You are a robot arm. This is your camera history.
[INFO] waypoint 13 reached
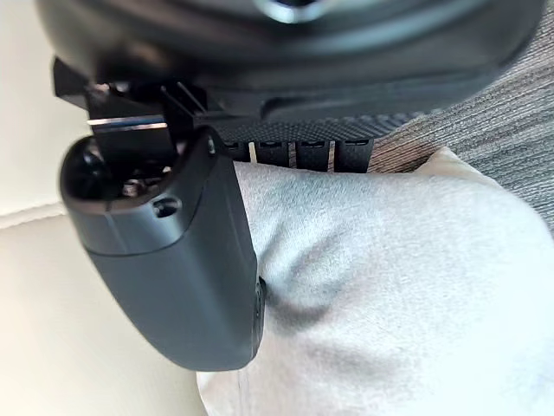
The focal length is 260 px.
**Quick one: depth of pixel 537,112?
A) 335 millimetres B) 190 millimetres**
A)

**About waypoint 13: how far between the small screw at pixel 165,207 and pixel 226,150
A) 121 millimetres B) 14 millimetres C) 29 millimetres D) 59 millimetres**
C)

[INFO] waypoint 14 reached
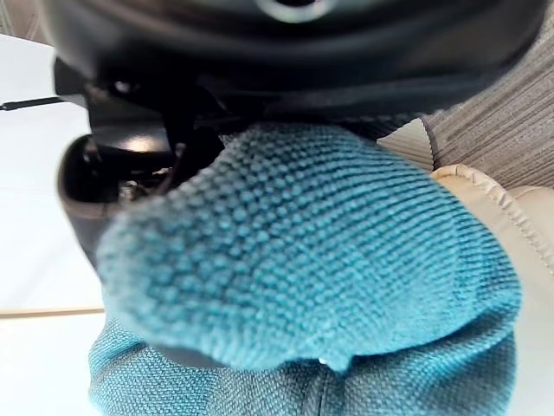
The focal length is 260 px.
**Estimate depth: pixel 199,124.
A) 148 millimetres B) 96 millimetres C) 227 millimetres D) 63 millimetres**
D)

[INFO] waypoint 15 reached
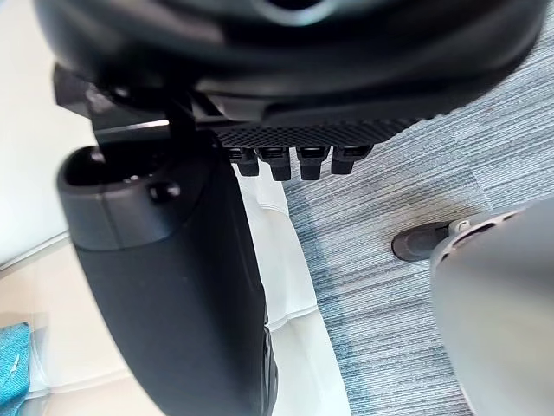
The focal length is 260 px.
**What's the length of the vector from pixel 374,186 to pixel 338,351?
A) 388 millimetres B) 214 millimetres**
A)

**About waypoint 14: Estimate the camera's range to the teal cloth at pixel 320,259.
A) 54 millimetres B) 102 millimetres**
A)

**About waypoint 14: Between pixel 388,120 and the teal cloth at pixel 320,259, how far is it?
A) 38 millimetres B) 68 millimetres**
A)

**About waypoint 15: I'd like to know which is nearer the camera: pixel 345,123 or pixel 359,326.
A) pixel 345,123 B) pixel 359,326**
A)

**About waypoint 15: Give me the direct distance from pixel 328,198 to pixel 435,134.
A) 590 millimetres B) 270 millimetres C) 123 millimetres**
B)

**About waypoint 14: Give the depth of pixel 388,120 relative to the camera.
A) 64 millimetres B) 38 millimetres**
A)

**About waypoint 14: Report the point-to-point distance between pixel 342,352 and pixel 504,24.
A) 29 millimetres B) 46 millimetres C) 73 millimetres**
C)

